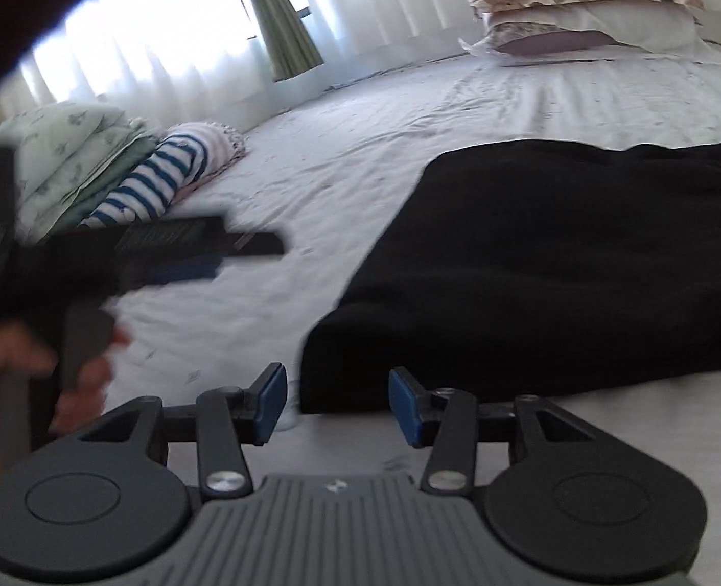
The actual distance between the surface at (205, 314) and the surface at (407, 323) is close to 22 cm.
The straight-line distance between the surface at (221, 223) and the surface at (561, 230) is 19 cm.
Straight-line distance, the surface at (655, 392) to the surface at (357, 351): 15 cm.
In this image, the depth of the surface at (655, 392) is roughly 14 cm.
